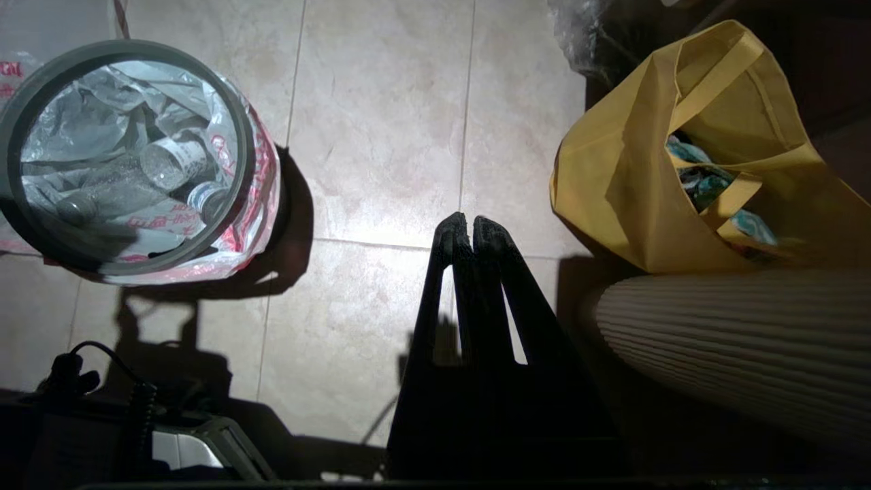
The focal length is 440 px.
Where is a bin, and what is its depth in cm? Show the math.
Pixel: (248, 136)
Endpoints: (140, 40), (140, 284)
Size in the image = 284 − 40 = 244 px
Real size ≈ 25.6 cm
Distance from the camera = focal length × real size ÷ size in the image = 440 × 25.6 ÷ 244 = 46.2 cm
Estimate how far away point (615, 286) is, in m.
0.646
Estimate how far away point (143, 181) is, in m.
0.558
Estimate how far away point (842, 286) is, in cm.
32.6
